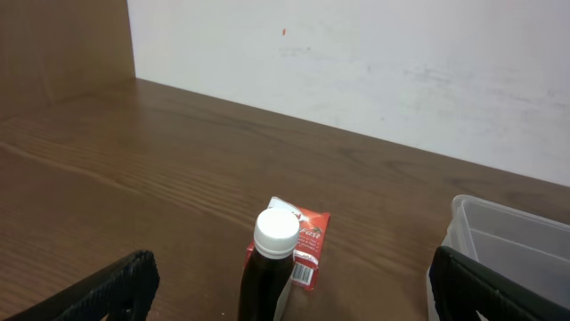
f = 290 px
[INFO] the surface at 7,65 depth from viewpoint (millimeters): 458
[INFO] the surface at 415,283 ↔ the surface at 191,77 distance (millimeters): 610
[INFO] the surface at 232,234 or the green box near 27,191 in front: Not in this picture
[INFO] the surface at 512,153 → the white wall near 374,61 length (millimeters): 318
